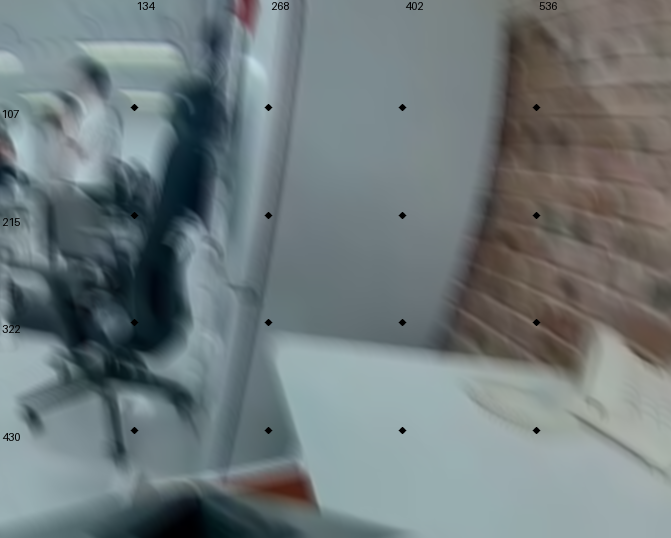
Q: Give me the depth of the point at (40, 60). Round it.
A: roughly 2.77m
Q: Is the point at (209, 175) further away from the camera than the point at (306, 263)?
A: yes
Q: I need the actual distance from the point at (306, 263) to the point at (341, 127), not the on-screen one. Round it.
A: roughly 0.27m
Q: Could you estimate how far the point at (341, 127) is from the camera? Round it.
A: roughly 0.65m
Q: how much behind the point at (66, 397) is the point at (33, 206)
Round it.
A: roughly 0.43m
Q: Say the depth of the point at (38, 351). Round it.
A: roughly 1.09m
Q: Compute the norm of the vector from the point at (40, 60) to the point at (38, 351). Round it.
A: roughly 4.12m
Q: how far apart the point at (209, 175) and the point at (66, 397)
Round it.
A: roughly 1.02m
